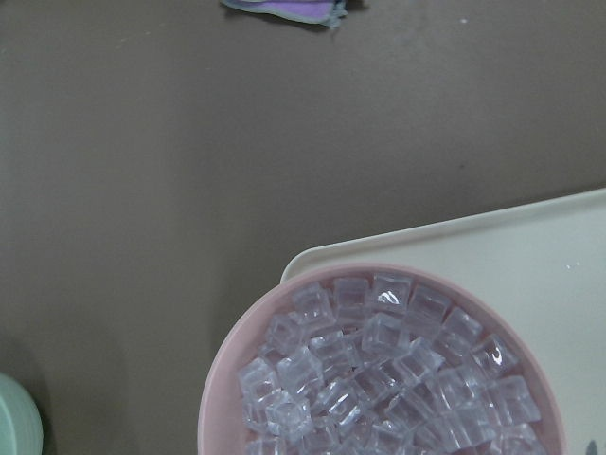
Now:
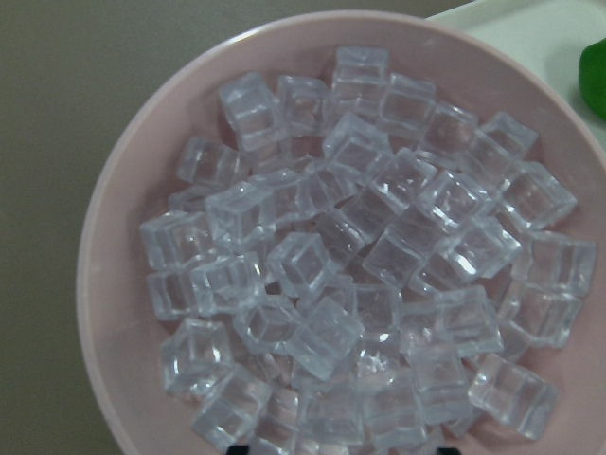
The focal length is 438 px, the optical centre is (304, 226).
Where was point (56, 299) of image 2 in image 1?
[193, 357]
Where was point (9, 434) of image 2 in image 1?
[154, 434]
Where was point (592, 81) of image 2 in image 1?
out of view
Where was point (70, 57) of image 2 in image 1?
[232, 184]
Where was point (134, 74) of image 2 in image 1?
[272, 207]
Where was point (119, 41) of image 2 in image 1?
[267, 178]
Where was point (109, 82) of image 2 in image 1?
[254, 210]
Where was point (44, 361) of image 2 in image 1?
[180, 396]
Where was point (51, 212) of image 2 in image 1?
[201, 297]
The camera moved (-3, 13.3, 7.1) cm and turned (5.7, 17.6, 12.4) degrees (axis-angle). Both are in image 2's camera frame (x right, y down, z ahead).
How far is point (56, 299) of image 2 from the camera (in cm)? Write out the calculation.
Same point in image 1: (193, 357)
Lens distortion: small
With the camera's turn undone = (193, 357) rotated by (-5.7, -17.6, -12.4) degrees = (69, 468)
Parallax in y = 468 - 299 = 169 px
Pixels from centre = 468 - 226 = 242 px
Depth = (focal length * move down - pixels from centre * move ahead) / parallax = (438 * 13.3 - 242 * 7.1) / 169 = (5825.4 - 1718.2) / 169 = 4107.2 / 169 = 24.3 cm
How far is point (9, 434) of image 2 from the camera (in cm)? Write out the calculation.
Same point in image 1: (154, 434)
Lens distortion: small
With the camera's turn undone = (154, 434) rotated by (-5.7, -17.6, -12.4) degrees = (34, 581)
Parallax in y = 581 - 434 = 147 px
Pixels from centre = 581 - 226 = 355 px
Depth = (focal length * move down - pixels from centre * move ahead) / parallax = (438 * 13.3 - 355 * 7.1) / 147 = (5825.4 - 2520.5) / 147 = 3304.9 / 147 = 22.5 cm
